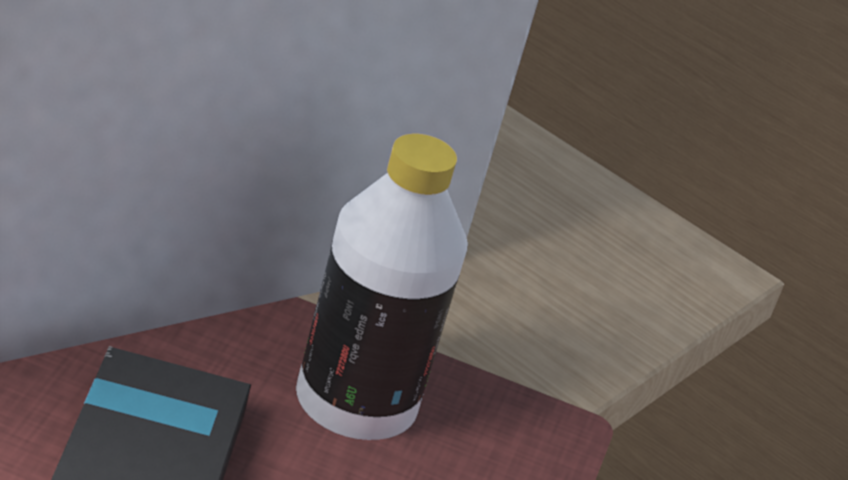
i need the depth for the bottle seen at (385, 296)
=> ~918mm
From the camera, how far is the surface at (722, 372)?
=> ~2292mm
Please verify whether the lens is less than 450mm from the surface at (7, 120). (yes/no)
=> no
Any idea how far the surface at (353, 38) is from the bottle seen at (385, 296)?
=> ~129mm
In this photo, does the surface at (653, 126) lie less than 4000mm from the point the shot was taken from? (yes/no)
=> yes
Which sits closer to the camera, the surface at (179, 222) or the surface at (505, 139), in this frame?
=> the surface at (179, 222)
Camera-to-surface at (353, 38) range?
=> ~953mm
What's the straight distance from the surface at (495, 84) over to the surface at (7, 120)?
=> ~276mm
